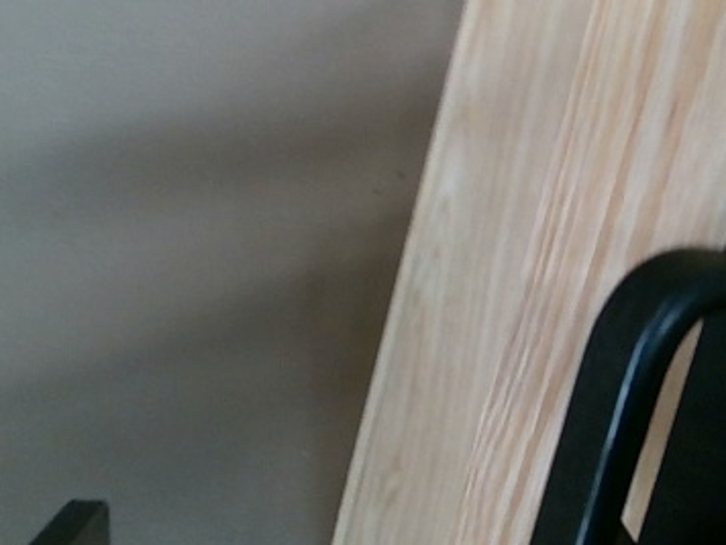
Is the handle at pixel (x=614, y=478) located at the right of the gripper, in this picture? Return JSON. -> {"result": true}
